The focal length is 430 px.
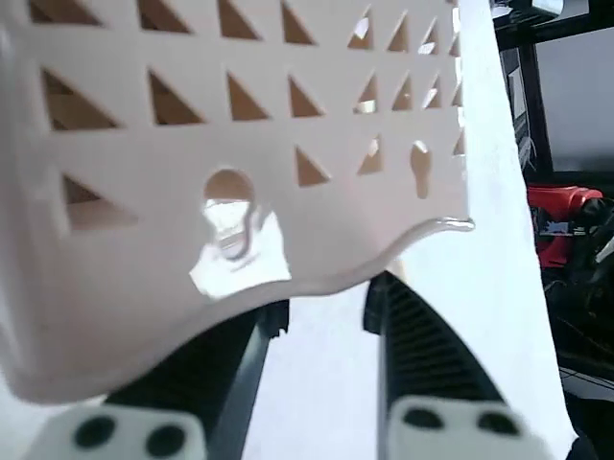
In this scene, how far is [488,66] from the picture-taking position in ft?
1.010

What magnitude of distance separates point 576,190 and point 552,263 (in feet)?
0.738

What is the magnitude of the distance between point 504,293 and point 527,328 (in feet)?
0.209

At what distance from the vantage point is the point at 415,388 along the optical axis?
8.6cm

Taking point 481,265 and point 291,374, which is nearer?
point 291,374

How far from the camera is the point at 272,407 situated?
0.645ft

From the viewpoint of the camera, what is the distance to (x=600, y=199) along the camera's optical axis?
1235mm

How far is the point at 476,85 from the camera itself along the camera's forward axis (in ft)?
0.978

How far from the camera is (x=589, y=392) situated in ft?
4.820

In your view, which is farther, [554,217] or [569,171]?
[569,171]

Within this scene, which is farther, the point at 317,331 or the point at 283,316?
the point at 317,331

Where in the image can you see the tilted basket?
(239, 143)

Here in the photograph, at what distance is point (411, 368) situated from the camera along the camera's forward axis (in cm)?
9.2

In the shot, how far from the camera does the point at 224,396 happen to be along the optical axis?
0.276 ft

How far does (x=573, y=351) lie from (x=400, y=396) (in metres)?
1.849

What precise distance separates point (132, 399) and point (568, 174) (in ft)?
6.242

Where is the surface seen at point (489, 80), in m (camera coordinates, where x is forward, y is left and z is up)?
(0.310, -0.124, 0.107)

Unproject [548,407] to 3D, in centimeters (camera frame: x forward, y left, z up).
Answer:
(44.4, -23.7, -18.2)
